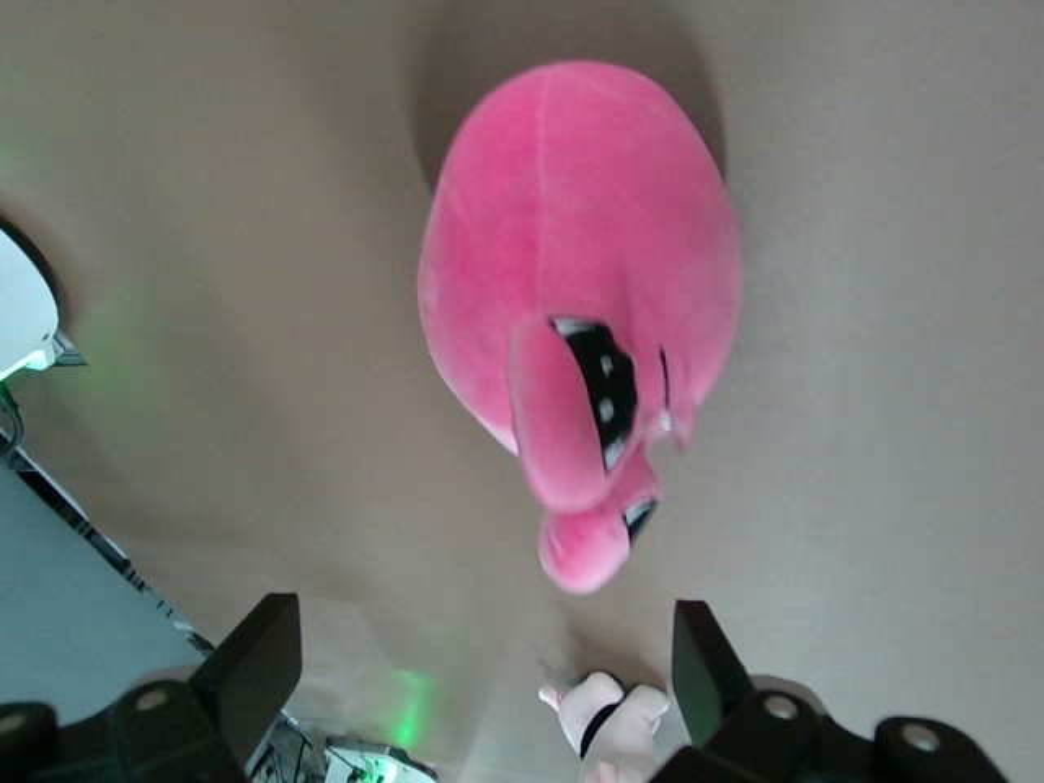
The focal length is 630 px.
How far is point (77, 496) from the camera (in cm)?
72.4
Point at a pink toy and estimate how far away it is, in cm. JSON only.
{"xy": [578, 284], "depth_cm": 21.3}
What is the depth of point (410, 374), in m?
0.447
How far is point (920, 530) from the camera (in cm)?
42.9
